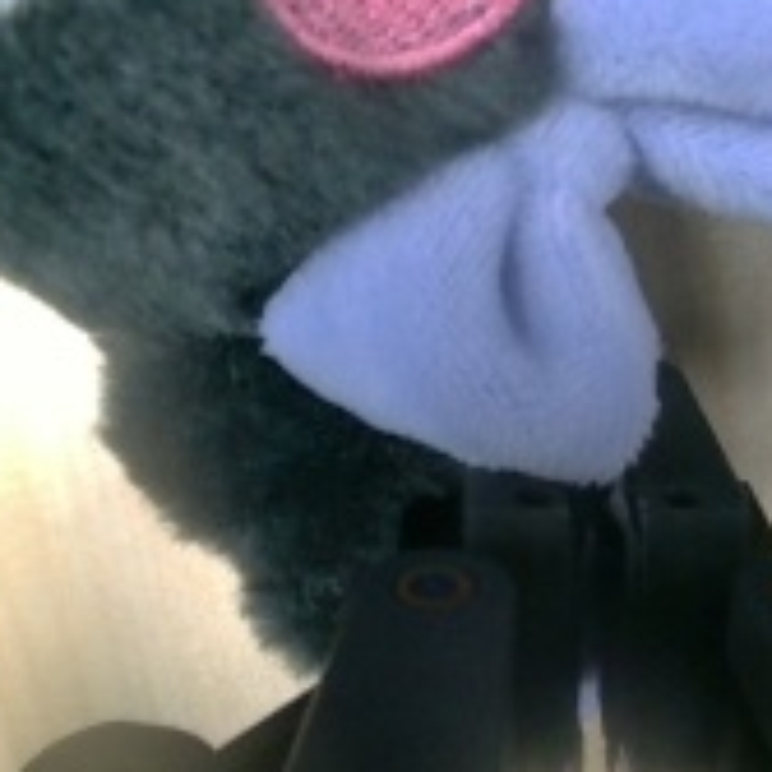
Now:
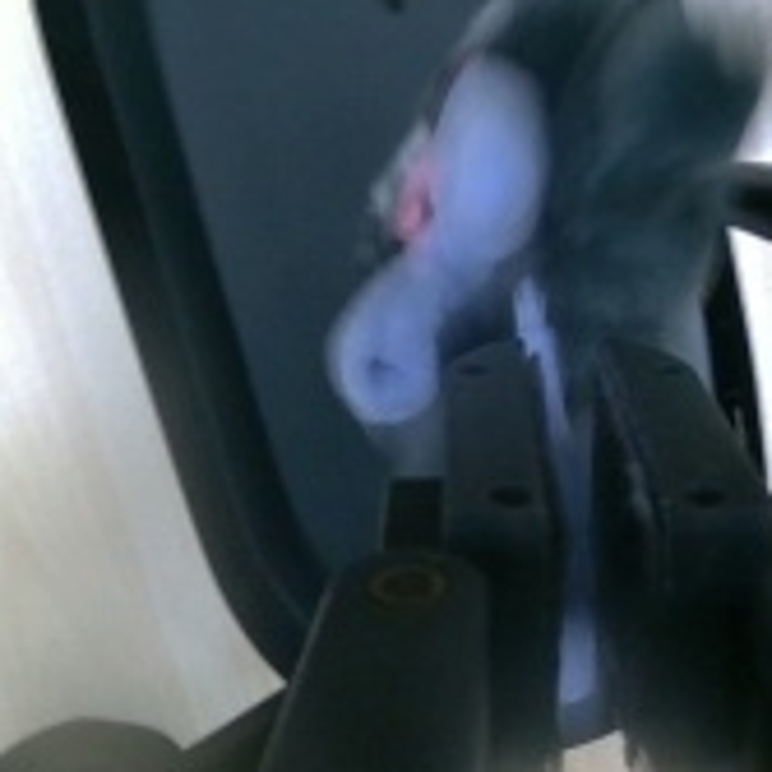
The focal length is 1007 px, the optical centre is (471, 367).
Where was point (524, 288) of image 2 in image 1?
moved
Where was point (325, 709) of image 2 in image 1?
on the gripper
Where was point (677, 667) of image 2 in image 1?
on the gripper
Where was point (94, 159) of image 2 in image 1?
out of view
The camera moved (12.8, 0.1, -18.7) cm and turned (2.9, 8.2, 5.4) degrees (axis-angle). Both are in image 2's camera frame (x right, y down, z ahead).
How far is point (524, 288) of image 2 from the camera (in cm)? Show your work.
In image 1: it moved, so can't triangulate
Depth ≈ 11.8 cm
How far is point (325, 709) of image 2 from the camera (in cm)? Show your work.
In image 1: it moves with the camera, so can't triangulate
Depth ≈ 5.9 cm
